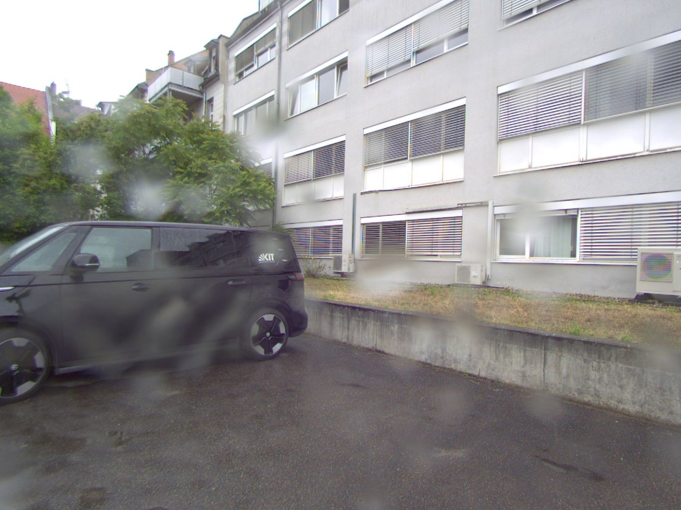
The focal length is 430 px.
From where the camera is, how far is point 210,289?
18.7 ft

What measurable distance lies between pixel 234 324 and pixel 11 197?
16.7m

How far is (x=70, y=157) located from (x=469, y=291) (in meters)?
14.5

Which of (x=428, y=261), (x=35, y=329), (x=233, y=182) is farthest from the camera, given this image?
(x=233, y=182)

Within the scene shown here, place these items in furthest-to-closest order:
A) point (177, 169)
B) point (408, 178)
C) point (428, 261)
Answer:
1. point (177, 169)
2. point (408, 178)
3. point (428, 261)

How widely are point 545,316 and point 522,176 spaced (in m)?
5.78

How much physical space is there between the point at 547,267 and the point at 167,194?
12.6 metres

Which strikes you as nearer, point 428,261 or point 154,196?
point 428,261

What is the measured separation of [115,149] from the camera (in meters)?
16.4

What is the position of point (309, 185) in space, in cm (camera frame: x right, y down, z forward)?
(-127, -277, 1776)

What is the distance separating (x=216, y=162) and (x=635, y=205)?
13.6 meters

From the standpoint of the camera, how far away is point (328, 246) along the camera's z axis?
1666 cm

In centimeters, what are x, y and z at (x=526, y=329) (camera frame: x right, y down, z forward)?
(217, 83, 488)

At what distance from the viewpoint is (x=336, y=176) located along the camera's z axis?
54.2 ft

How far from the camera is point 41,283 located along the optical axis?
450cm

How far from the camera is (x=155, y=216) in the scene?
17.6 m

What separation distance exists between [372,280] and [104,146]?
37.0 feet

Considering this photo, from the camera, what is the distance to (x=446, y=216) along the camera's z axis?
41.1ft

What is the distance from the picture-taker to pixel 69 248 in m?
4.71

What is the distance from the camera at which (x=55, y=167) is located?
1504 centimetres

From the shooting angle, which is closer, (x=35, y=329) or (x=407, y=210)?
(x=35, y=329)

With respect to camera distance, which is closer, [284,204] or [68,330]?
[68,330]

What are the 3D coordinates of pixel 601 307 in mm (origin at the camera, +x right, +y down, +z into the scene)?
(4264, 820, 6817)
